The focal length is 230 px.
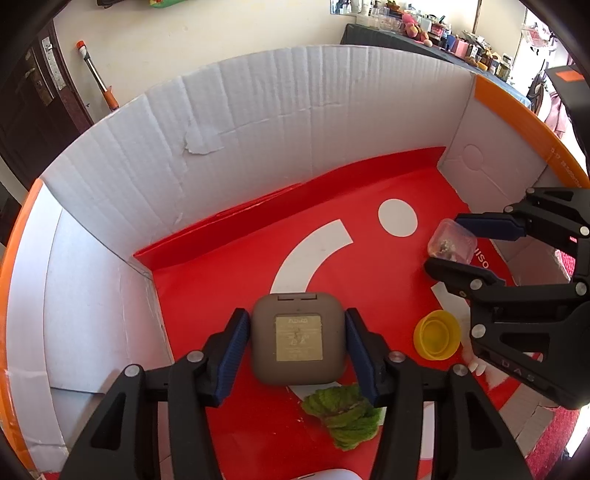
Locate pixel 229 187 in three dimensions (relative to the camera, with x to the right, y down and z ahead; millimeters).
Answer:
(-36, -37, 115)

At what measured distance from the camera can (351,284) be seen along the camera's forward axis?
0.436ft

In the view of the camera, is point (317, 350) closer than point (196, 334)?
Yes

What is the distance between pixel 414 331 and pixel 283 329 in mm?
80

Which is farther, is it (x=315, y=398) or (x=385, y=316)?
(x=385, y=316)

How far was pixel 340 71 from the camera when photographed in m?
0.081

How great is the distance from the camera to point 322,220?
0.495ft

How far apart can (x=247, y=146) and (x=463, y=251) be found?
0.147m

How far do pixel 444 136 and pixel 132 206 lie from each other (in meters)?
0.225

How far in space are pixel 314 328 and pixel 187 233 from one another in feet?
0.290

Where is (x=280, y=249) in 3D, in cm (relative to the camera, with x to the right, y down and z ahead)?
(-1.0, -0.4, 14.3)

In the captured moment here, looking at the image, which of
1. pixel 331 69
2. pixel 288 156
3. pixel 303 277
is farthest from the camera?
pixel 303 277

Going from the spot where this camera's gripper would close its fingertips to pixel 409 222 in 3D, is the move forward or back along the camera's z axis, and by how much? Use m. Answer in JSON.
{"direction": "forward", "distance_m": 0.019}

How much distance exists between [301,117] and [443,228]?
0.379 ft

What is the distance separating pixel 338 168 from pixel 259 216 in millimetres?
59

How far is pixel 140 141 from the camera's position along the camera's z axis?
0.070 m

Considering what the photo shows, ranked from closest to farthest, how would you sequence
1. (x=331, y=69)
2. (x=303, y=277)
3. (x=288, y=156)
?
(x=331, y=69) → (x=288, y=156) → (x=303, y=277)

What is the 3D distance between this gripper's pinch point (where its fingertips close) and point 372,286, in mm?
50

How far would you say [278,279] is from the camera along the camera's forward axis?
5.32 inches

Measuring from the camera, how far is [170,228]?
115 millimetres

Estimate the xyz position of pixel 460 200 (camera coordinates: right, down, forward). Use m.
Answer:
(0.146, -0.049, 0.157)

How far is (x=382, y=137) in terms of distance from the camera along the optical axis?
126 mm

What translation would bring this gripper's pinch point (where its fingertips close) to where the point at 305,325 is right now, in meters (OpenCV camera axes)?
(0.005, -0.002, -0.028)

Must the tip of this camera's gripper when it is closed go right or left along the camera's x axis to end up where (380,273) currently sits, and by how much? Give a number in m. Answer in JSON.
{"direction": "right", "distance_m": 0.054}

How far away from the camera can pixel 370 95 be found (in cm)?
9.7

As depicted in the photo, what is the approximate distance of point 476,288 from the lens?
8.6cm
